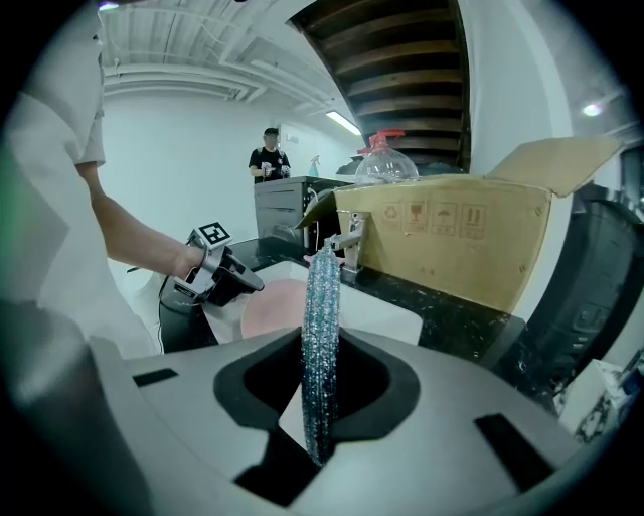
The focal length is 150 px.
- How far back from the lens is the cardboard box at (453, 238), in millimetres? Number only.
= 270
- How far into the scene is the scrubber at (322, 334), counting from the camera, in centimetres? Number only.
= 8.8
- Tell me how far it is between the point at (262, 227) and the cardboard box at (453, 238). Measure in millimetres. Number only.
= 1084
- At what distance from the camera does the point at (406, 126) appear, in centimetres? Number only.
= 134.3
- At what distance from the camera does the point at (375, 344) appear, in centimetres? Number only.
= 7.6
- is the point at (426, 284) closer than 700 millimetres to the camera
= Yep.
